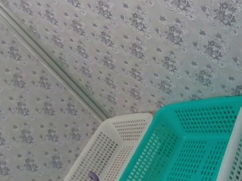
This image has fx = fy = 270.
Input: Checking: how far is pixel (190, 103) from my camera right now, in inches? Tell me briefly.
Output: 28.0 in, roughly.
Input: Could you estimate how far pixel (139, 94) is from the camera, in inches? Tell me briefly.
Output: About 32.0 in.
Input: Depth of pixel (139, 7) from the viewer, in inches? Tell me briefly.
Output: Maybe 23.2 in.
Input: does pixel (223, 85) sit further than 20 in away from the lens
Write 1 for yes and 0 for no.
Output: 1
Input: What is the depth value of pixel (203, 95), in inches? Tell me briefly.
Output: 27.3 in or so.
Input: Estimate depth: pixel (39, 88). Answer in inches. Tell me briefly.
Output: Maybe 33.4 in.
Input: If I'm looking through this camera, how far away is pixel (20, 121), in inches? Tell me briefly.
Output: 31.0 in, roughly.
